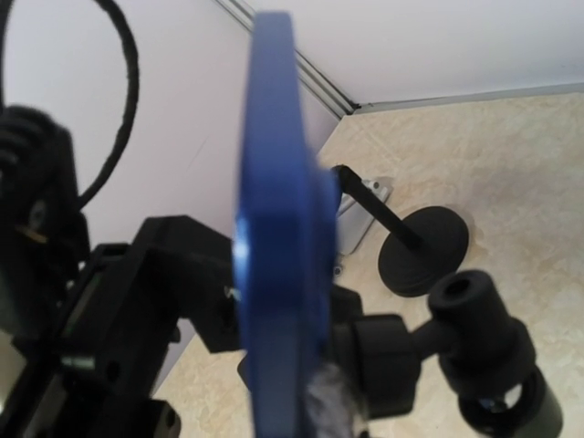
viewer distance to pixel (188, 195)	82.6 centimeters
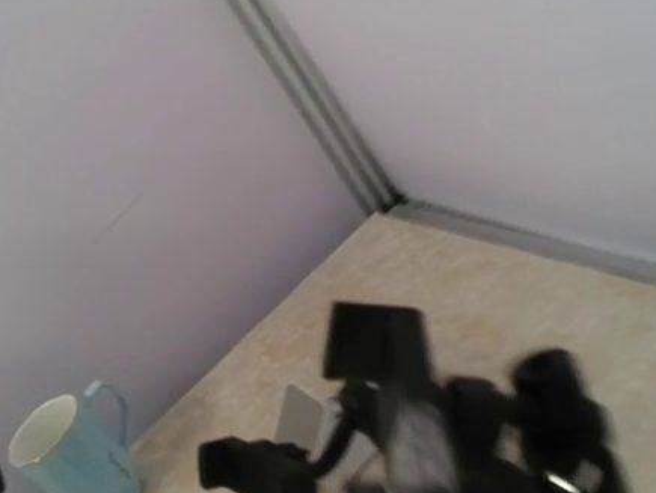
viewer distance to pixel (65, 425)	67.0 centimeters
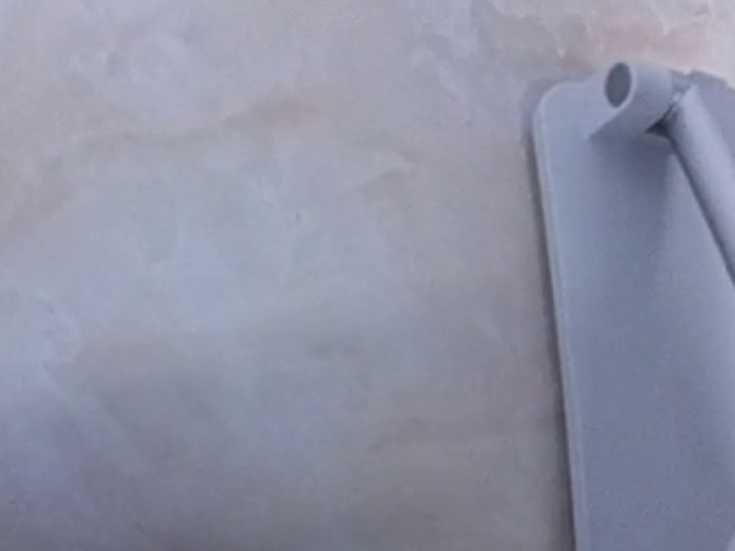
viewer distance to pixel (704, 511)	15.2 centimeters
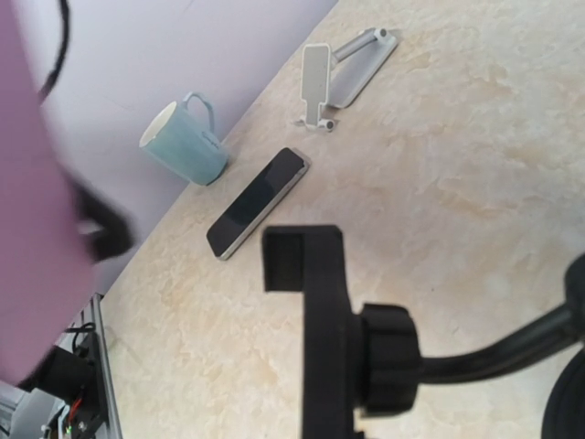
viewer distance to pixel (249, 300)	44.0 centimeters
